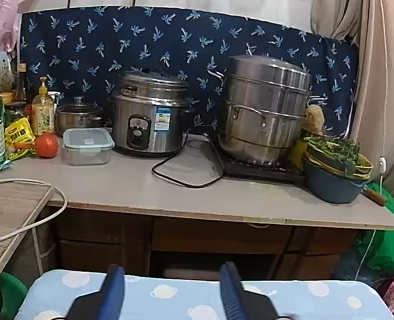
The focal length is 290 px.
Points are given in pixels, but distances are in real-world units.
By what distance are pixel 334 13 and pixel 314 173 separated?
2.623ft

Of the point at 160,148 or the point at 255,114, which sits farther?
the point at 160,148

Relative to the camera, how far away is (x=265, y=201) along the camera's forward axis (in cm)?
76.6

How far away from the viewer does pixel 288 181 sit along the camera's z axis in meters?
0.908

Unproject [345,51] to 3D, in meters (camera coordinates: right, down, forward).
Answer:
(0.661, -0.496, 1.117)

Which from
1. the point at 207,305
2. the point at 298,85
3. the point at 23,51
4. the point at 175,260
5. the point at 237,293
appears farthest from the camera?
the point at 23,51

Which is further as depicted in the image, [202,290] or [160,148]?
[160,148]

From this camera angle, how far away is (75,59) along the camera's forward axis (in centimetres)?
105.9

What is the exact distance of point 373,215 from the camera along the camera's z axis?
799mm

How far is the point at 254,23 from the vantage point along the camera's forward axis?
3.518 ft

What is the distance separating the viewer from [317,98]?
1.148 metres

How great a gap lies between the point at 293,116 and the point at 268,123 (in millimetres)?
83

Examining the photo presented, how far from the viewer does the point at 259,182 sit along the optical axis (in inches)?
34.84

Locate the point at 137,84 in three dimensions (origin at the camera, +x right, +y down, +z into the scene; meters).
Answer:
(-0.179, -0.234, 0.861)

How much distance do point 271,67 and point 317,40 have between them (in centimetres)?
53.8

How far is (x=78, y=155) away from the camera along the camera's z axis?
78.4cm

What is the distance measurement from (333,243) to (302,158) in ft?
1.020
